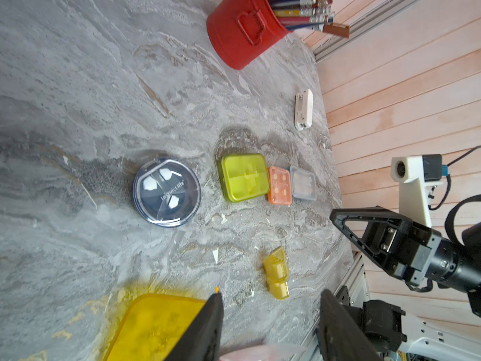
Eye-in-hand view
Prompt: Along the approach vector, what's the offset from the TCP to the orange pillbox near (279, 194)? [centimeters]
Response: About 27.5cm.

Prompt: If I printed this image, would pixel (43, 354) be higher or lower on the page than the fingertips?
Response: Lower.

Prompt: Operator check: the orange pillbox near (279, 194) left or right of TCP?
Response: Right.

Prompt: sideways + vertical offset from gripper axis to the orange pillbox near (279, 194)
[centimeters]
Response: Right 1.6cm; down 10.4cm.

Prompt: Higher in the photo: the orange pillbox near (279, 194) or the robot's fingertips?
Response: The orange pillbox near (279, 194).

